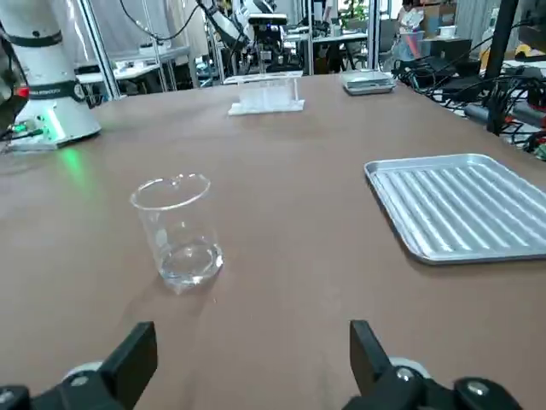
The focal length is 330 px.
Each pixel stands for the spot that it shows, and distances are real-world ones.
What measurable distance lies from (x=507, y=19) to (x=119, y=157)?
1141 mm

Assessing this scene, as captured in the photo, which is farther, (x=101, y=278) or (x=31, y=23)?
(x=31, y=23)

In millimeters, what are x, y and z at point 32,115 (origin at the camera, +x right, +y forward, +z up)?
(-615, 835, 231)

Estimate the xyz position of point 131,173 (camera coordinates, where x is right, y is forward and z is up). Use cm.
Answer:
(-28.2, 65.1, 6.4)

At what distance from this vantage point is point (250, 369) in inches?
10.02

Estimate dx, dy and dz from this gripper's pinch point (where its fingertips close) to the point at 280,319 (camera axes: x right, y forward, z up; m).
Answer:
(0.014, 0.140, -0.046)

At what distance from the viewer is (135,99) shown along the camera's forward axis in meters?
1.45

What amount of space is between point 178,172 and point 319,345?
18.12 inches

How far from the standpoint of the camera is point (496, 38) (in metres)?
1.00

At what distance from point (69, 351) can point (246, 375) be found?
16.2cm

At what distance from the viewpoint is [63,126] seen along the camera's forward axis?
0.86 meters

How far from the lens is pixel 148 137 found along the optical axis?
34.10 inches

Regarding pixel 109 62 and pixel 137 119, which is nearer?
pixel 137 119

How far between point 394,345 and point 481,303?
93mm

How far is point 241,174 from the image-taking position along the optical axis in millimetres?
591

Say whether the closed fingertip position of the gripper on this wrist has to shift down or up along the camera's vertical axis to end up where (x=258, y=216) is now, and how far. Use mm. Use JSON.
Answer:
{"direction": "up", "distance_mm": 41}

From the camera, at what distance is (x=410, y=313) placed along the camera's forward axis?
0.939 feet

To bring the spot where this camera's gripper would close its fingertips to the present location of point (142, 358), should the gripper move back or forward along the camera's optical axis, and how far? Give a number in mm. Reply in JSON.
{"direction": "back", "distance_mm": 30}

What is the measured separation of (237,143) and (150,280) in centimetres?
45.0

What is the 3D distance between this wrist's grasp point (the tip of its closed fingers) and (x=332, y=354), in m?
0.13

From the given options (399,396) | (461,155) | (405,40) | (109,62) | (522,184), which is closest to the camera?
(399,396)

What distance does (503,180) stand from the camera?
1.531 ft

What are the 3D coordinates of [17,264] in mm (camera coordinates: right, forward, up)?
(-323, 413, -73)

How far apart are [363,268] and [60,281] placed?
339 mm

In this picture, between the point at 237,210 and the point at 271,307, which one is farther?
the point at 237,210

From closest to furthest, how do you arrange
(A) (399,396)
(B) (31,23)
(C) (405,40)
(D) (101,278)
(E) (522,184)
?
(A) (399,396)
(D) (101,278)
(E) (522,184)
(B) (31,23)
(C) (405,40)

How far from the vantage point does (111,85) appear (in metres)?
1.49
